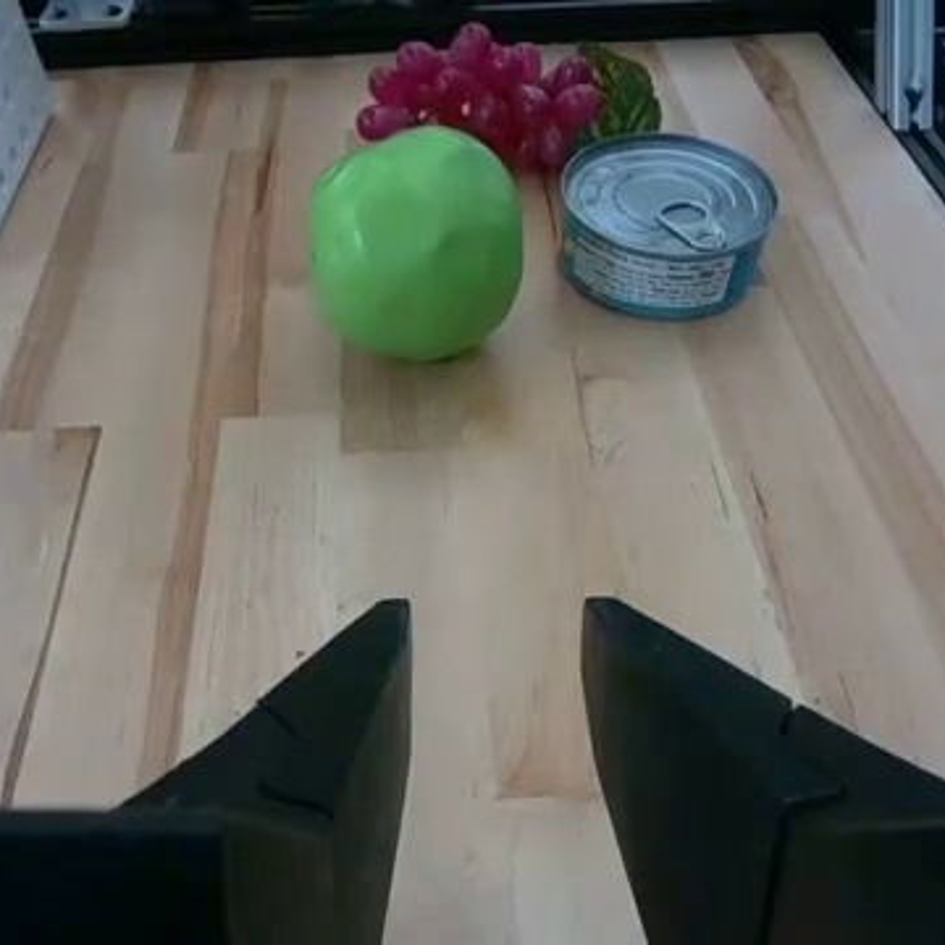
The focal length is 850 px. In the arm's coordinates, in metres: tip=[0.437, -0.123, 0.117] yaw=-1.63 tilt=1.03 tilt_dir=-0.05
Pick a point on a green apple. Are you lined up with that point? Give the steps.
Green apple: at (418, 242)
Spot straight below the gripper: (474, 889)
Gap right in the image ≈ -0.014 m
Gap up in the image ≈ 0.180 m
Image right, in the arm's axes = (cos(yaw), sin(yaw)) = (cos(-1.63), sin(-1.63)) = (-0.059, -0.998)
Image up, in the arm's axes = (-sin(yaw), cos(yaw)) = (0.998, -0.059)
Move = gap right · image right + gap up · image up = -0.014 · (-0.059, -0.998) + 0.180 · (0.998, -0.059) = (0.180, 0.003) m
Goal = tip + move = (0.437, -0.123) + (0.180, 0.003) = (0.617, -0.120) m
Length of the move = √(0.180² + 0.003²) = 0.180 m
Lined up (within 0.02 m)? 0.180 ≥ 0.02, so no
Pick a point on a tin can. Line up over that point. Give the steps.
Tin can: at (665, 221)
Spot straight below the gripper: (474, 889)
Gap right in the image ≈ 0.081 m
Gap up in the image ≈ 0.234 m
Image right, in the arm's axes = (cos(yaw), sin(yaw)) = (cos(-1.63), sin(-1.63)) = (-0.059, -0.998)
Image up, in the arm's axes = (-sin(yaw), cos(yaw)) = (0.998, -0.059)
Move = gap right · image right + gap up · image up = 0.081 · (-0.059, -0.998) + 0.234 · (0.998, -0.059) = (0.229, -0.095) m
Goal = tip + move = (0.437, -0.123) + (0.229, -0.095) = (0.666, -0.218) m
Length of the move = √(0.229² + (-0.095)²) = 0.248 m
Lined up before moving (within 0.02 m)? 0.248 ≥ 0.02, so no
